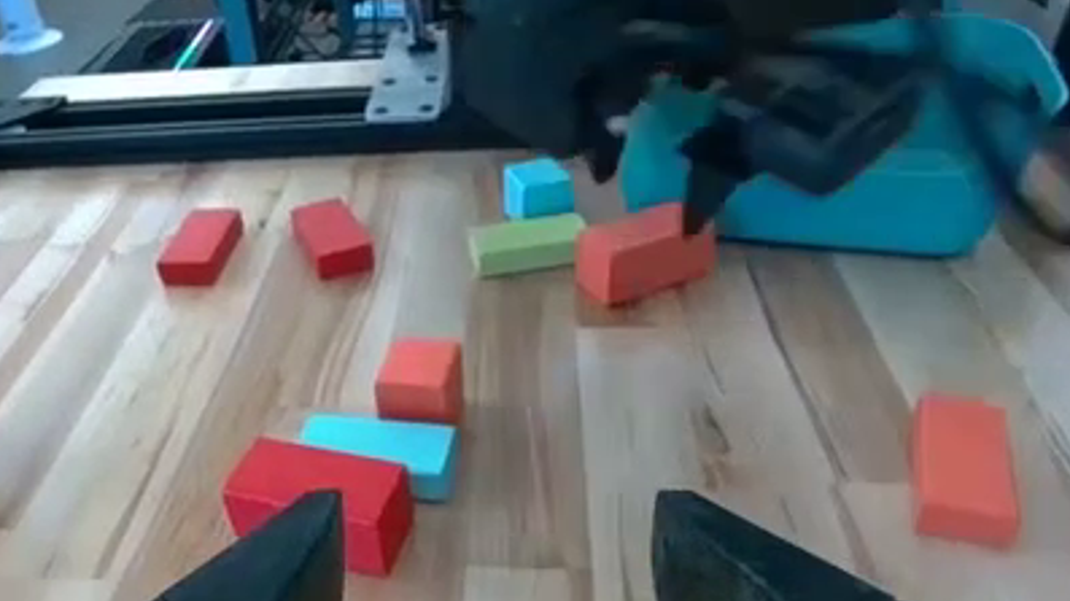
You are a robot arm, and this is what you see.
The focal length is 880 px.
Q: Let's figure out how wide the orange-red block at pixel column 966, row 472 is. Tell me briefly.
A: My estimate is 3 centimetres.
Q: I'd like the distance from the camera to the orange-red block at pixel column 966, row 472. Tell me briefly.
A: It's 30 centimetres away.
